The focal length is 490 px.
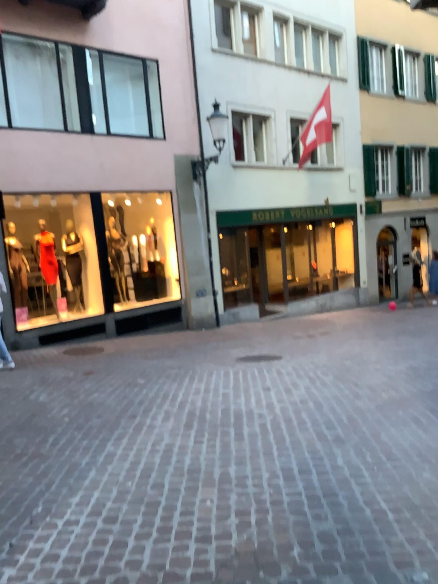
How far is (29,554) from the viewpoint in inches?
95.1

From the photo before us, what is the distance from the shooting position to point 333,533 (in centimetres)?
244

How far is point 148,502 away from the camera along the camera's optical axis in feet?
9.35

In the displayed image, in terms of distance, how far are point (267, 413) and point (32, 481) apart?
1.99 meters

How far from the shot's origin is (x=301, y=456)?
337 cm

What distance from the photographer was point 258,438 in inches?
147

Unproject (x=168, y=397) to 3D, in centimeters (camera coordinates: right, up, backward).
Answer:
(-49, -110, -483)

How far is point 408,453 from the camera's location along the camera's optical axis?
3.37m

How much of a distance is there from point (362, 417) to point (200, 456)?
1490mm

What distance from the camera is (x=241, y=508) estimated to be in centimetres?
271

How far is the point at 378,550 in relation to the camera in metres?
2.30

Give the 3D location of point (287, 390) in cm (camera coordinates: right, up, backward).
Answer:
(70, -105, -489)

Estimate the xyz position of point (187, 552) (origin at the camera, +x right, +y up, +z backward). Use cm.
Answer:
(-15, -129, -236)

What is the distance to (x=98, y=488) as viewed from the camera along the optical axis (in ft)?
10.0
